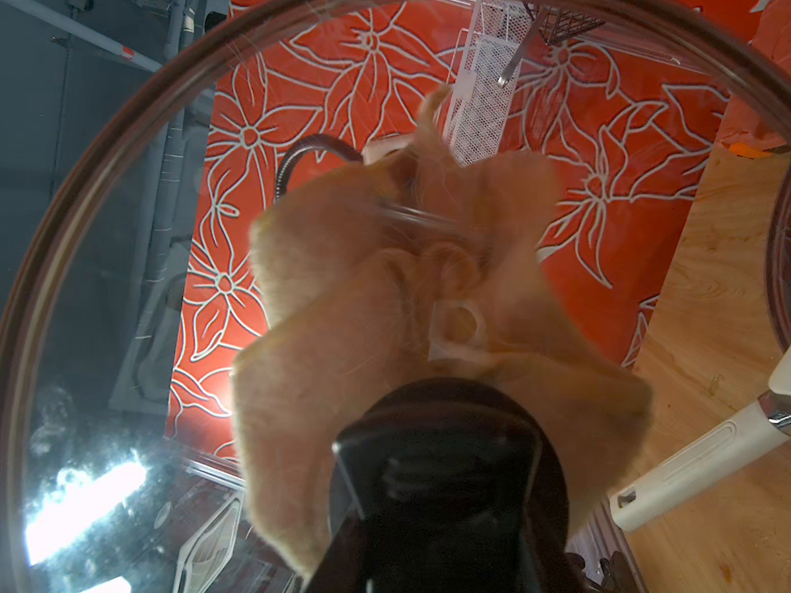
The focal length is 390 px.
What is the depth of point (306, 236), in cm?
11.0
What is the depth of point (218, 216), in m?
0.836
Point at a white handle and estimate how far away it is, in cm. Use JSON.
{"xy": [746, 436], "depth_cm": 29.6}
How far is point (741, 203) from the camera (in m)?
0.542
